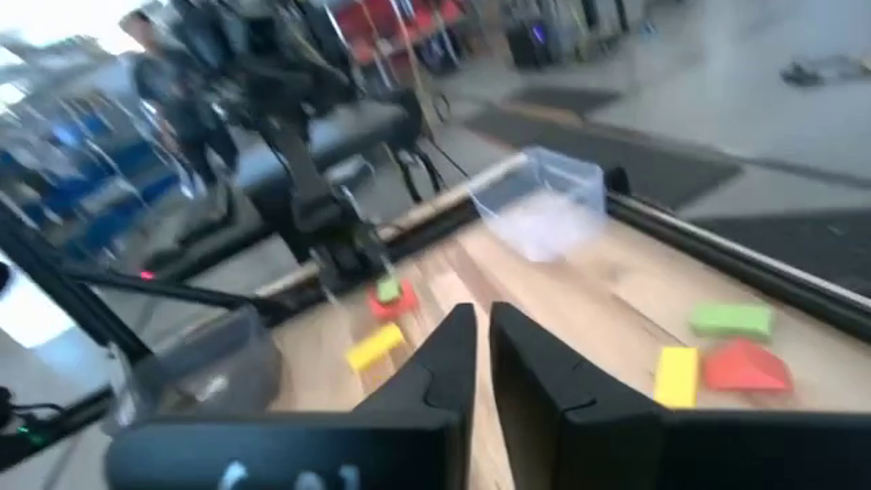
> Left or right: which lateral move takes the gripper away from the yellow rectangular block located at (x=678, y=358)?
[a] right
[b] left
[b]
> is the red block located at (x=742, y=368) within 60 cm of the gripper fingertips, measured straight-line?
[a] No
[b] Yes
[b]
> After the gripper moves 15 cm in its pointing direction, are the fingertips beyond the point level with the yellow rectangular block located at (x=678, y=358)?
[a] No
[b] Yes
[a]
